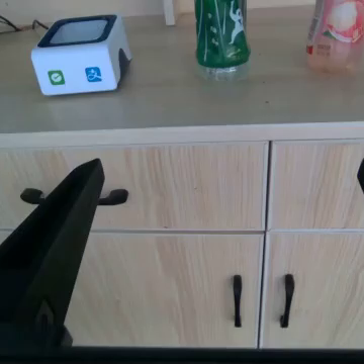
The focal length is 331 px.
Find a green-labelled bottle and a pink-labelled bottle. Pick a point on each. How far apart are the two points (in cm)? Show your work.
Green-labelled bottle: at (222, 34), depth ≈ 37.8 cm
Pink-labelled bottle: at (338, 34), depth ≈ 38.8 cm
Difference in the image plane ≈ 13.8 cm
Depth difference = 38.8 - 37.8 = 1.0 cm
Straight-line distance = sqrt(difference in the image plane^2 + depth difference^2) = sqrt(13.8^2 + 1.0^2) = 13.8 cm
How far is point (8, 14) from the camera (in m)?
0.751
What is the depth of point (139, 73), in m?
0.455
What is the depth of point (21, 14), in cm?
74.9
